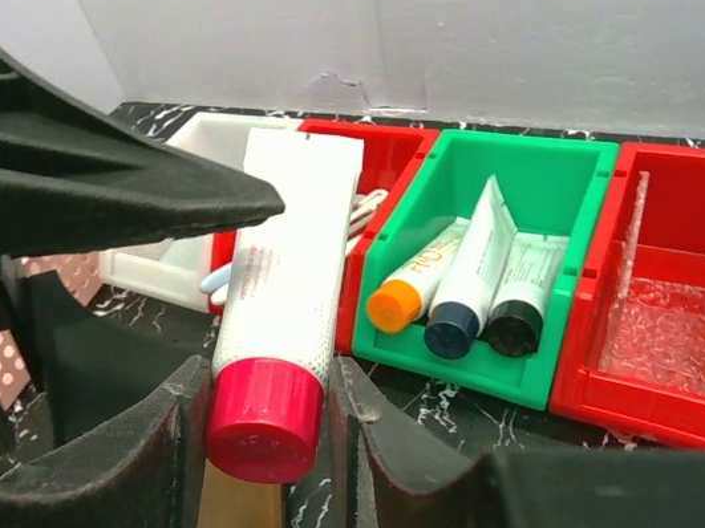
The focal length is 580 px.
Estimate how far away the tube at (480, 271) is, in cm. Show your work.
Actual size: about 2.9 cm
Opposite edges: (453, 261), (498, 279)
Apparent size = sqrt((498 - 453)^2 + (279 - 261)^2) = 48 px
Distance = focal length * actual size / apparent size = 580 * 2.9 / 48 = 35.0 cm
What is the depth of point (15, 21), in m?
0.659
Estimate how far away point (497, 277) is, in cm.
34.6
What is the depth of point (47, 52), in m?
0.699
